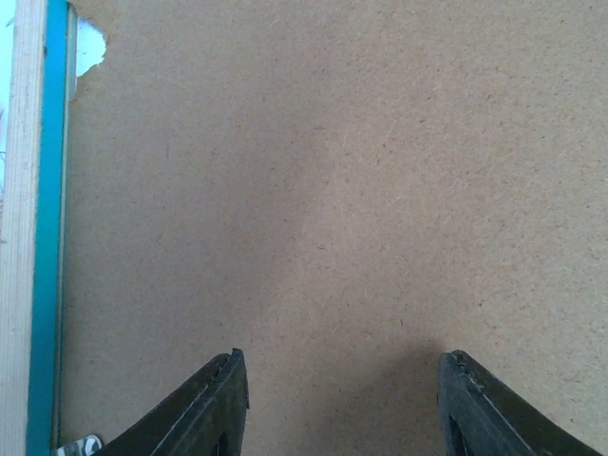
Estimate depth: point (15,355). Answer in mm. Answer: Depth: 148 millimetres.
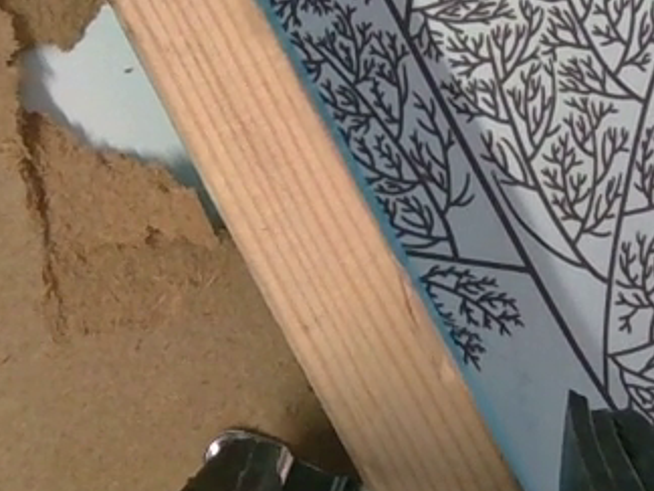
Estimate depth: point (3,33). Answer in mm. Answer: Depth: 113 millimetres.
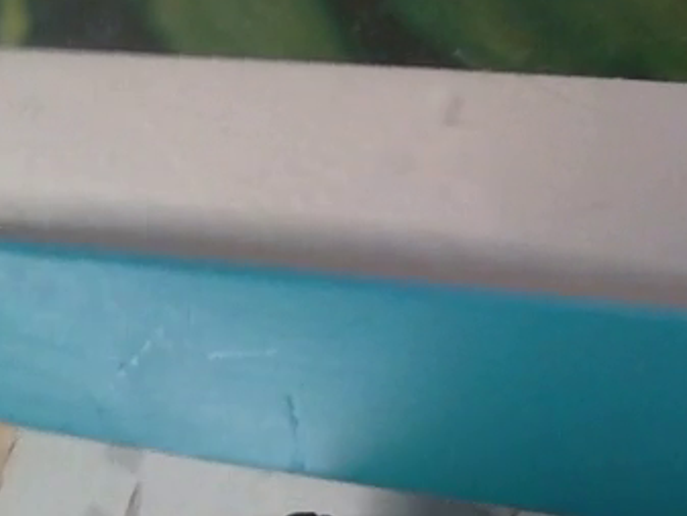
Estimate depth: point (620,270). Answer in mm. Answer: Depth: 90 millimetres.
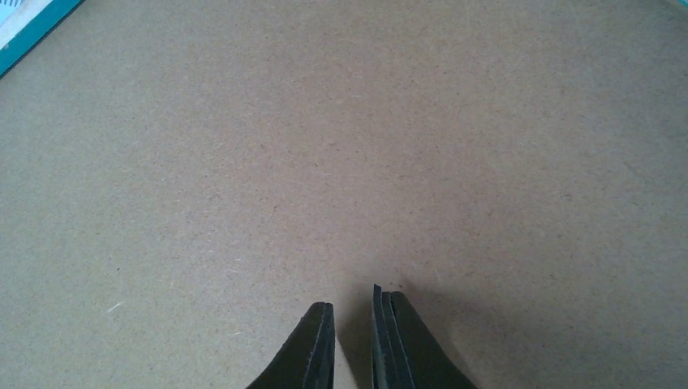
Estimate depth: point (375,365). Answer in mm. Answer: Depth: 100 millimetres.
